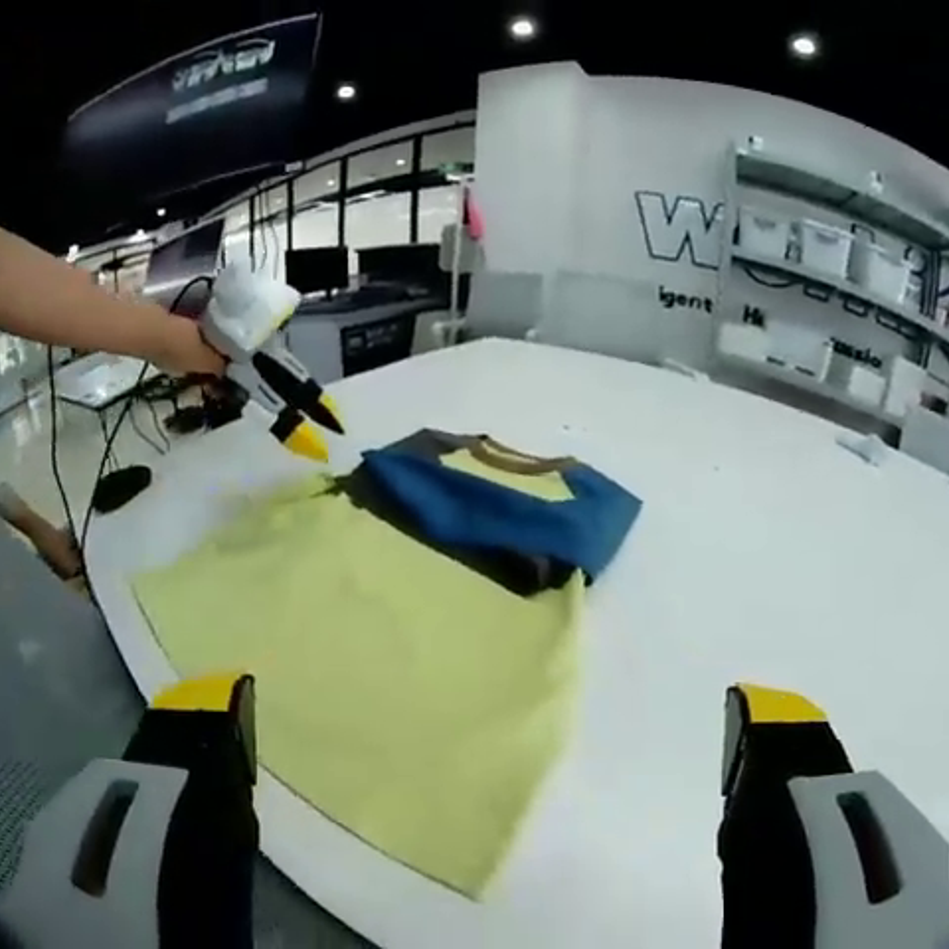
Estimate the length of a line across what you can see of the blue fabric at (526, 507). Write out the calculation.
Real span ≈ 26.2 cm
Edges: (368, 470), (626, 531)
Apparent span = √((626 - 368)² + (531 - 470)²) = 265 px
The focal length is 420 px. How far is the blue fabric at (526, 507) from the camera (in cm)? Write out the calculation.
Distance from the camera = focal length · real span / apparent span = 420 · 26.2 / 265 = 41.5 cm
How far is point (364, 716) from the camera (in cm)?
21.4
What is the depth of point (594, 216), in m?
2.233
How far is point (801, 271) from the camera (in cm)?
131.2
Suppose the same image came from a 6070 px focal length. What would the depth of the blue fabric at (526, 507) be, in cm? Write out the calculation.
Distance from the camera = focal length · real span / apparent span = 6070 · 26.2 / 265 = 600.1 cm
